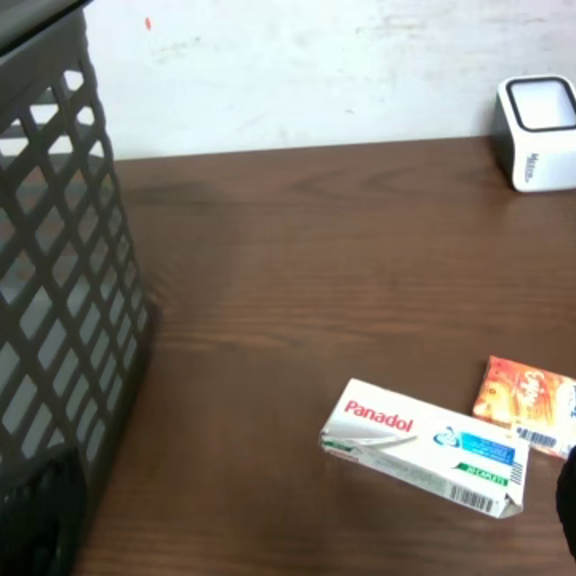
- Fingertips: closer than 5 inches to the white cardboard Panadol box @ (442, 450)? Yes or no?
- no
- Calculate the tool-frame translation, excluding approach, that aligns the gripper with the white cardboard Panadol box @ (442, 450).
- right by 3.1 inches, down by 6.5 inches
